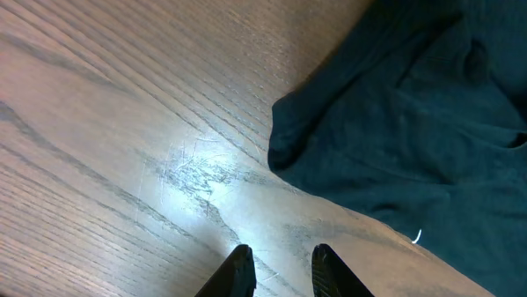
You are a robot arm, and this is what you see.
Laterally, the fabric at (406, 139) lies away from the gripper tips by 8.9 centimeters right.
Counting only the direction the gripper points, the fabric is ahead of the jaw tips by 11.9 centimeters.
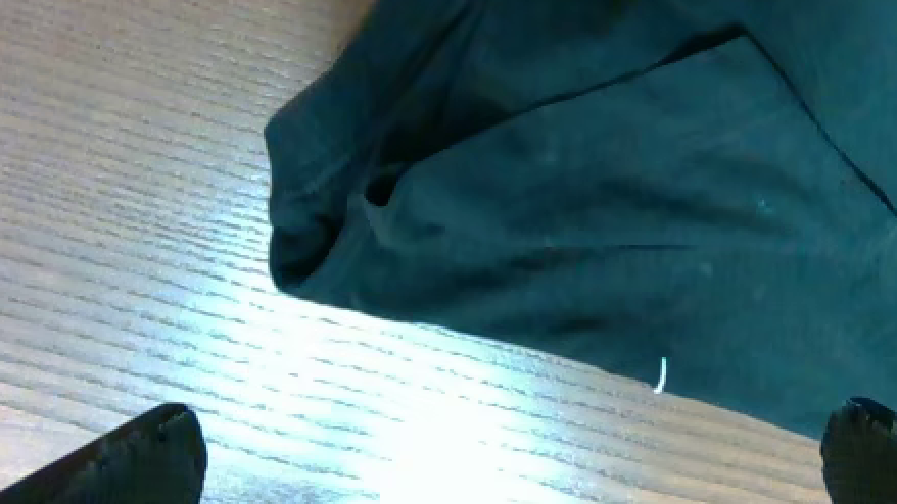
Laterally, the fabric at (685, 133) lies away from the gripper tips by 5.4 centimeters right.
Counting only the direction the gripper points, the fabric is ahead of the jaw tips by 12.9 centimeters.
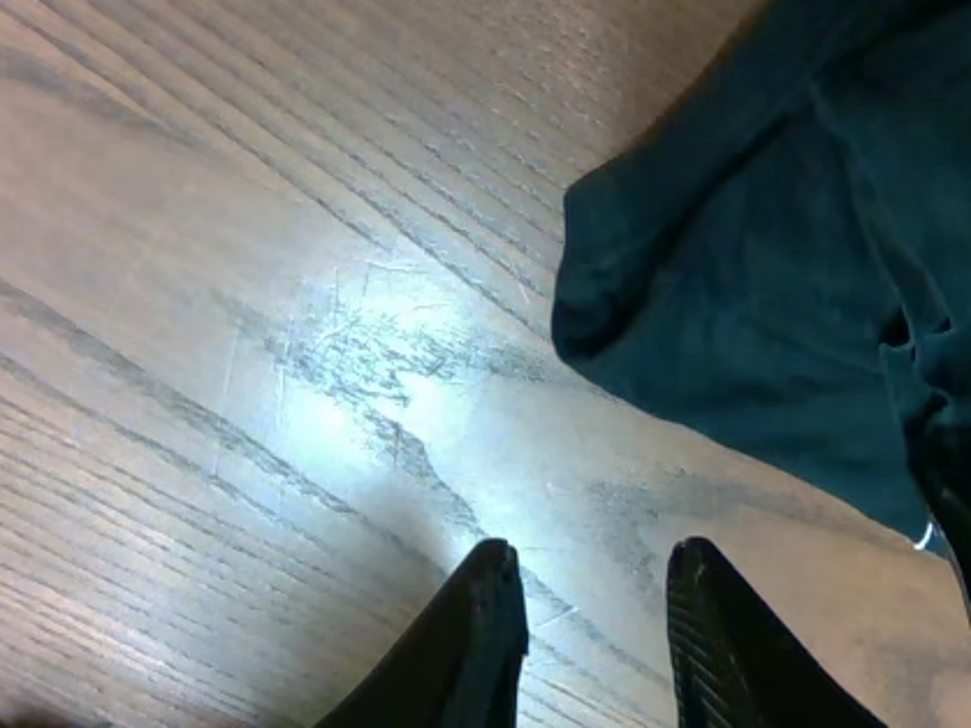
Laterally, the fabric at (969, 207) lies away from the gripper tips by 10.1 centimeters right.
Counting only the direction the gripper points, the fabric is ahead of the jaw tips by 12.2 centimeters.
